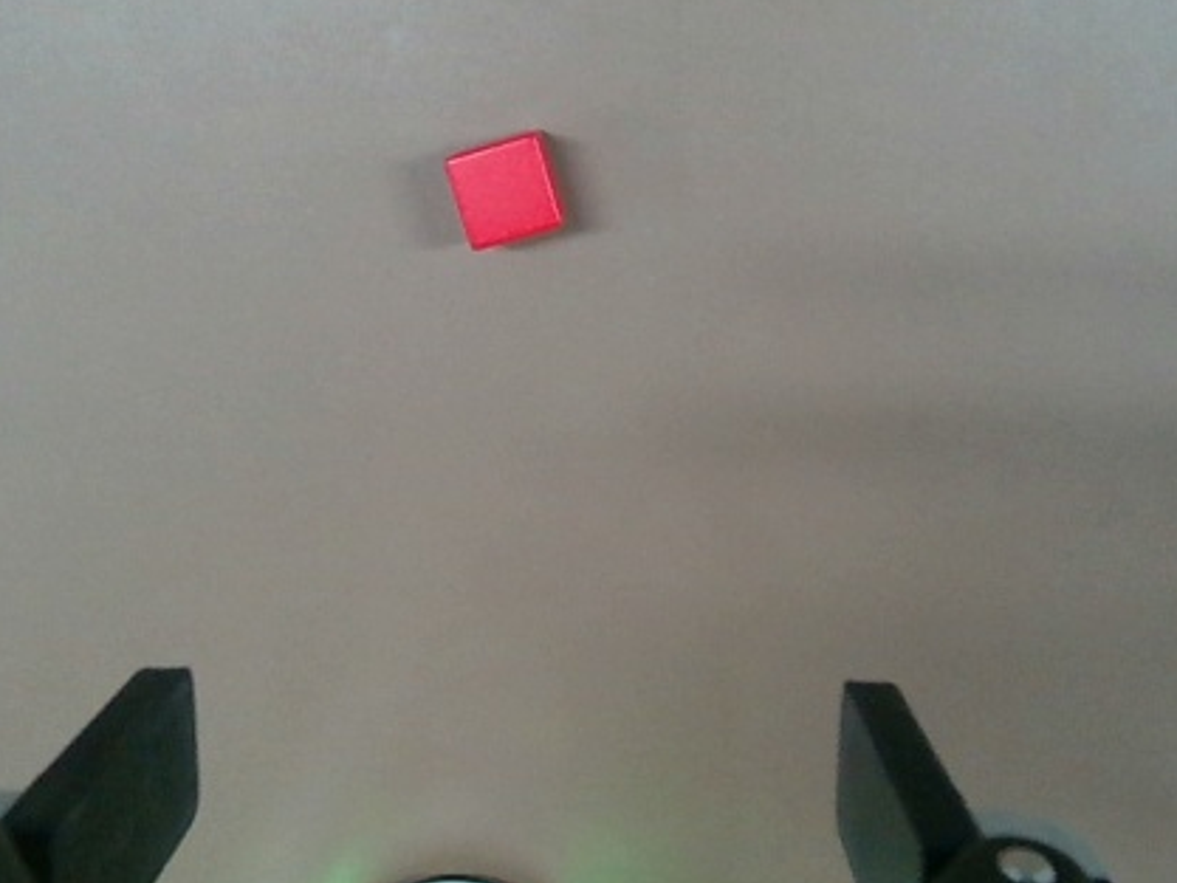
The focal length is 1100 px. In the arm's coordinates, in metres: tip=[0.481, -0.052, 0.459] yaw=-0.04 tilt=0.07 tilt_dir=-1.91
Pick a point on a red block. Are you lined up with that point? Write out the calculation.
Red block: pixel (506, 193)
Going straight down, the gripper lands at: (585, 320)
Gap right in the image ≈ -0.037 m
Gap up in the image ≈ 0.075 m
Image right, in the arm's axes = (cos(yaw), sin(yaw)) = (cos(-0.04), sin(-0.04)) = (0.999, -0.040)
Image up, in the arm's axes = (-sin(yaw), cos(yaw)) = (0.040, 0.999)
Move = gap right × image right + gap up × image up = -0.037 × (0.999, -0.040) + 0.075 × (0.040, 0.999) = (-0.034, 0.076) m
Target = tip + move = (0.481, -0.052) + (-0.034, 0.076) = (0.447, 0.024) m
Distance to move = √((-0.034)² + 0.076²) = 0.083 m
Lined up (within 0.02 m)? 0.083 ≥ 0.02, so no
